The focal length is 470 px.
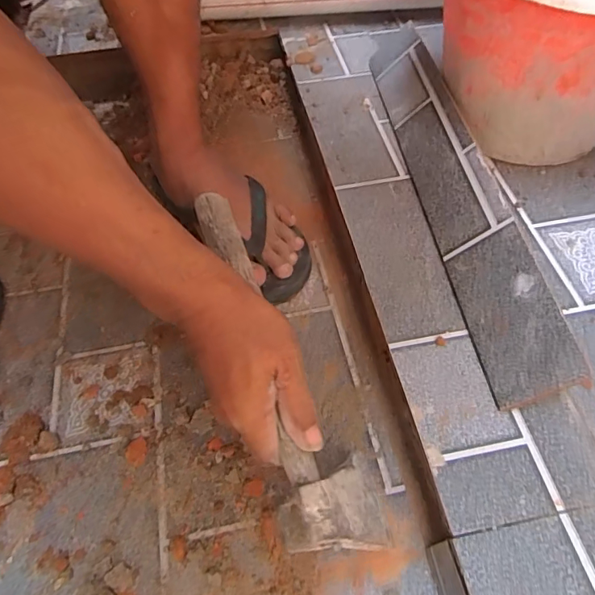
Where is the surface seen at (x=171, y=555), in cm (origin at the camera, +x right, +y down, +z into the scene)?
(-10.6, 21.6, 39.0)

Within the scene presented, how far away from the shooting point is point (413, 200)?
49.8 cm

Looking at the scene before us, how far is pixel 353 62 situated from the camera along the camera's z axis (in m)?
0.65

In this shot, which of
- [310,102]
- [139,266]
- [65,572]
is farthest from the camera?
[310,102]

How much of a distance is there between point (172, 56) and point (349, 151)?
214 mm

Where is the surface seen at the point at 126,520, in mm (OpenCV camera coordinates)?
(-149, 194, 405)

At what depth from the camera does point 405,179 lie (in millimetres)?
515

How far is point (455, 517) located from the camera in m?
0.33

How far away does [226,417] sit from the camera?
1.056ft

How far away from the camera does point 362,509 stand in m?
0.35

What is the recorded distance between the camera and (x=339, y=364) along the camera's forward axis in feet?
1.59

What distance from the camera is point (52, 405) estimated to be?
46.3 cm

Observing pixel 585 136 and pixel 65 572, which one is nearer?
pixel 65 572

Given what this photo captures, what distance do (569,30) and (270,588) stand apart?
515mm

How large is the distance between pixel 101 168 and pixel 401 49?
18.78 inches

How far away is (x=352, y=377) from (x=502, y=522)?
0.614ft

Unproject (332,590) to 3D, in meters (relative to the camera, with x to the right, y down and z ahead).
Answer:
(0.028, 0.236, 0.374)

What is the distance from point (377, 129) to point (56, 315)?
1.429ft

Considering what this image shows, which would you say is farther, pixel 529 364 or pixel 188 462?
pixel 188 462

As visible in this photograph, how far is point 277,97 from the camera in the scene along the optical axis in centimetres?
71.7

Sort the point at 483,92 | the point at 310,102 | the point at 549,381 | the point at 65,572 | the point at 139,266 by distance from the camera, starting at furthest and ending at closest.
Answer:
the point at 310,102 > the point at 483,92 > the point at 65,572 > the point at 549,381 > the point at 139,266

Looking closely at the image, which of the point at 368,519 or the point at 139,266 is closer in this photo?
the point at 139,266

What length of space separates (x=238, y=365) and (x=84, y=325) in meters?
0.29
